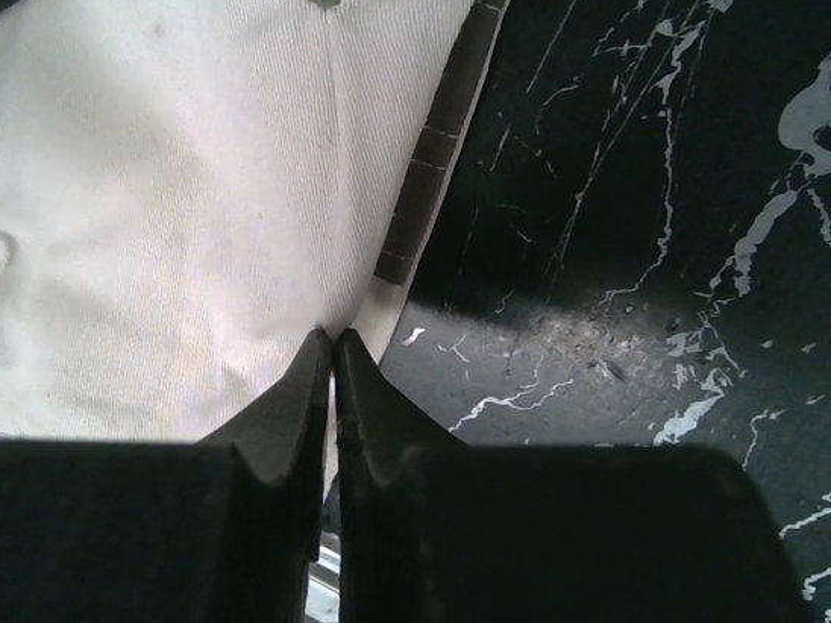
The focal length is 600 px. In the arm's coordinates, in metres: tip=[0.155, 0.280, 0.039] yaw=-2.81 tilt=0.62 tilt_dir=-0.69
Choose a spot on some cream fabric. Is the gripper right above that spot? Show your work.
Cream fabric: pixel (169, 144)
Going straight down, the gripper lands at: (369, 305)
Gap right in the picture: about -0.054 m
Gap up in the picture: about 0.044 m
Picture right, in the arm's axes = (cos(yaw), sin(yaw)) = (cos(-2.81), sin(-2.81)) = (-0.946, -0.326)
Picture up, in the arm's axes = (-sin(yaw), cos(yaw)) = (0.326, -0.946)
Move = gap right * picture right + gap up * picture up = -0.054 * (-0.946, -0.326) + 0.044 * (0.326, -0.946) = (0.065, -0.024) m
Target = tip + move = (0.155, 0.280) + (0.065, -0.024) = (0.220, 0.256) m
Distance to move = sqrt(0.065^2 + (-0.024)^2) = 0.069 m
Lined up (within 0.02 m)? 0.069 >= 0.02, so no
